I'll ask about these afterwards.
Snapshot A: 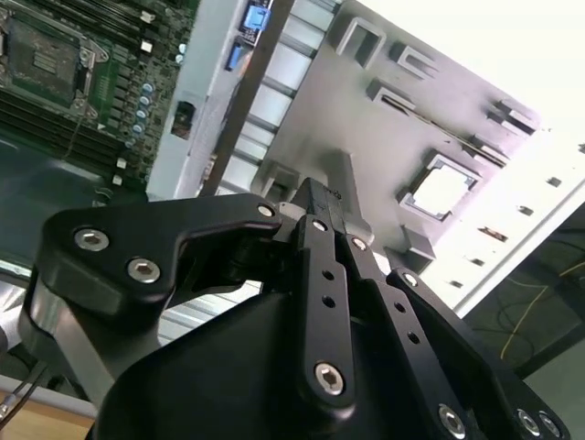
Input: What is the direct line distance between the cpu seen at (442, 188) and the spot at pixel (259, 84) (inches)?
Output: Roughly 8.1 in
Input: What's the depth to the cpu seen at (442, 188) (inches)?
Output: Roughly 14.3 in
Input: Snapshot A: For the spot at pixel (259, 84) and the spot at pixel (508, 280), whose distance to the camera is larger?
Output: The spot at pixel (508, 280)
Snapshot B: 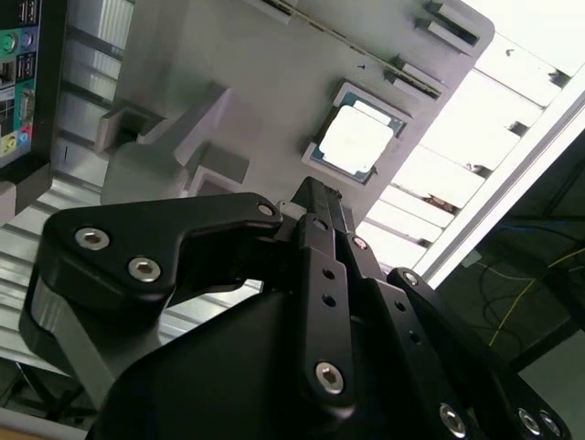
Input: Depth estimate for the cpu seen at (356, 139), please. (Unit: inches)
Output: Roughly 10.2 in
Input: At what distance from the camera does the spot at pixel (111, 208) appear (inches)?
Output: Roughly 3.3 in
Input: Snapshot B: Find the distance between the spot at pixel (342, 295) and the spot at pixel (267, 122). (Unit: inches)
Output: Roughly 8.0 in
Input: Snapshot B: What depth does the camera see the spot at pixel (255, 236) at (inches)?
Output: Roughly 4.3 in
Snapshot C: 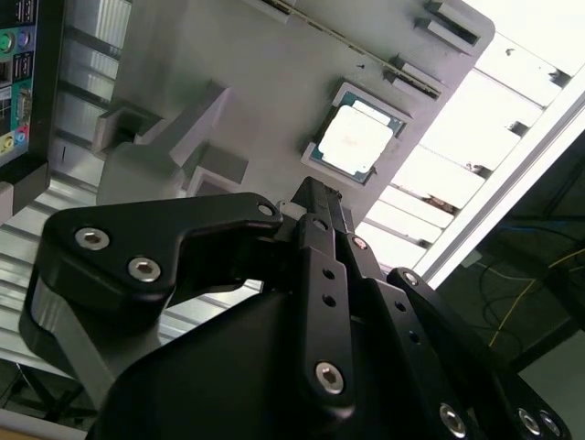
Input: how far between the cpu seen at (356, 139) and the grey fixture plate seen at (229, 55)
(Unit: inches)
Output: Roughly 4.1 in
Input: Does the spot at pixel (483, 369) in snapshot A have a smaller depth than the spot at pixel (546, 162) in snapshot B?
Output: Yep
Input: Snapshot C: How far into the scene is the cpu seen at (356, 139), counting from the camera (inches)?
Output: Roughly 10.1 in
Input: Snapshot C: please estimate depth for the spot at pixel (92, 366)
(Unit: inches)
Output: Roughly 2.6 in
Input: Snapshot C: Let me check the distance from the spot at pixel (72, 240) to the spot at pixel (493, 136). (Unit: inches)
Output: Roughly 11.5 in
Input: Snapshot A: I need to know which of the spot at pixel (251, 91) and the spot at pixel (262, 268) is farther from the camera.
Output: The spot at pixel (251, 91)
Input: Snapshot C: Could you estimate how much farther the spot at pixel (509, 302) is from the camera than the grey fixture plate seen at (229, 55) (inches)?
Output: Roughly 47.2 in
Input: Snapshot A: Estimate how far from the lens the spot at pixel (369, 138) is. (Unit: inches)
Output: Roughly 14.0 in
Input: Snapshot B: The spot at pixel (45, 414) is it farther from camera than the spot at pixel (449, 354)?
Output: Yep
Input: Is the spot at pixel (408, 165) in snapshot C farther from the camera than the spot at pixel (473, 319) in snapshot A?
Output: Nope
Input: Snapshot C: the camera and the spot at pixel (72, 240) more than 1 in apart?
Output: Yep
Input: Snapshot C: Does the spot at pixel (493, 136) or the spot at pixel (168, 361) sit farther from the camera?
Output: The spot at pixel (493, 136)
